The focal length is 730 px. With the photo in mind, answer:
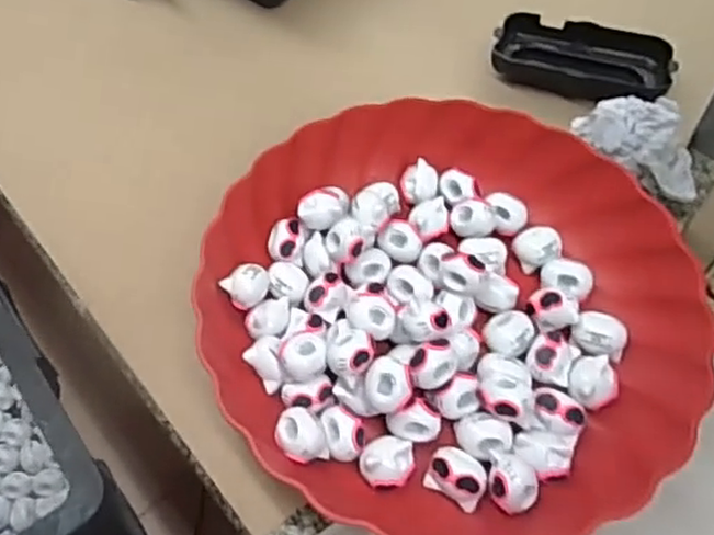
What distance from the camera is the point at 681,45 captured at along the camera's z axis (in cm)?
51.4

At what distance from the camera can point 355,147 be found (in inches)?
17.72

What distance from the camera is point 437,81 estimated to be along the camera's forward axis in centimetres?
53.7

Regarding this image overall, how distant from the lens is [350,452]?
368 mm

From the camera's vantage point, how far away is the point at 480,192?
1.464ft

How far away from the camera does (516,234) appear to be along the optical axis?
1.442 feet

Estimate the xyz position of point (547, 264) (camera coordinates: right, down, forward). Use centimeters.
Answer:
(10.1, -0.6, 42.8)

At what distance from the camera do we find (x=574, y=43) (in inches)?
20.61

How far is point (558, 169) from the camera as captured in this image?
43.8 centimetres

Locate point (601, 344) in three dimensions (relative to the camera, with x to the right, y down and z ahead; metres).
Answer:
(0.118, 0.035, 0.399)

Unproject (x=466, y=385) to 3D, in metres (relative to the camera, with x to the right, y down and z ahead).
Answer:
(0.049, 0.054, 0.380)

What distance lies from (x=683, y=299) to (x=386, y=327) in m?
0.14

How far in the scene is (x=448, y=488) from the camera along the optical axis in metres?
0.36
